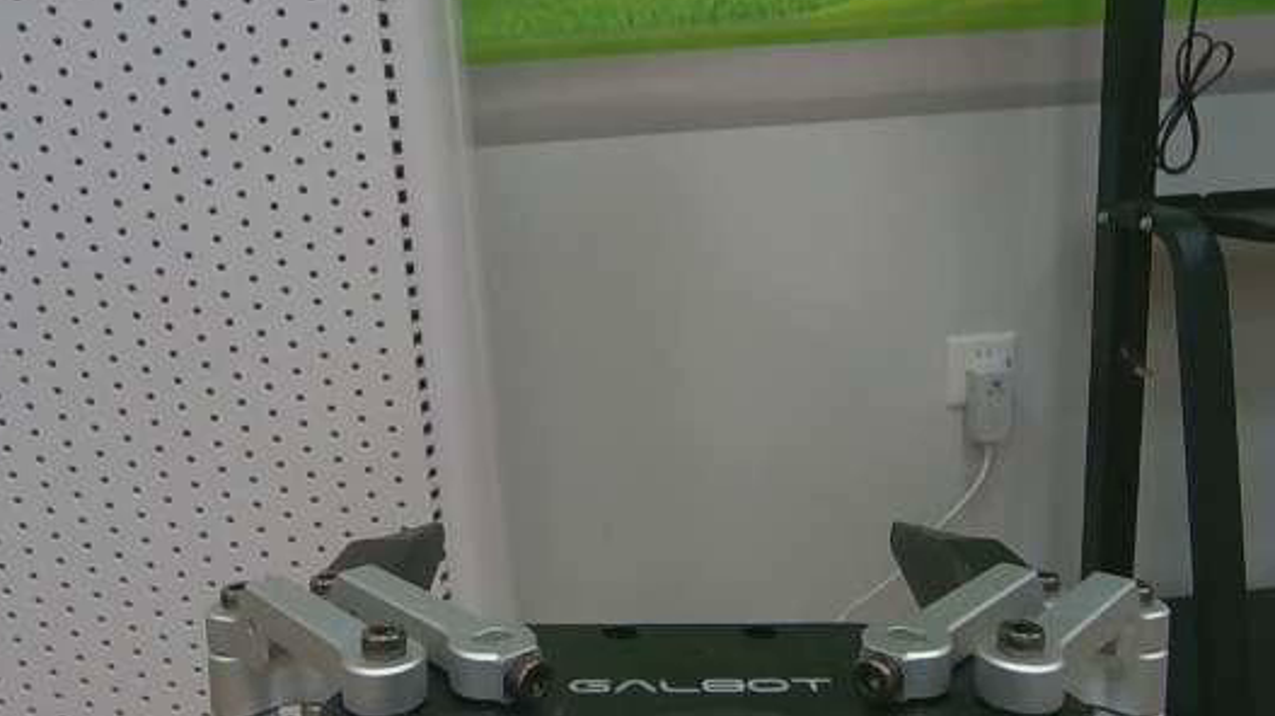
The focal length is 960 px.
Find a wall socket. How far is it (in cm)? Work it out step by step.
Location: (973, 351)
Edge pixels: (947, 370), (1014, 370)
Apparent size = 1014 - 947 = 67 px
Real size ≈ 7.8 cm
Depth = focal length × real size / apparent size = 960 × 7.8 / 67 = 111.8 cm
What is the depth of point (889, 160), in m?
1.061
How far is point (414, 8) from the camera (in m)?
0.535
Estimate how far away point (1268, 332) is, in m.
1.146
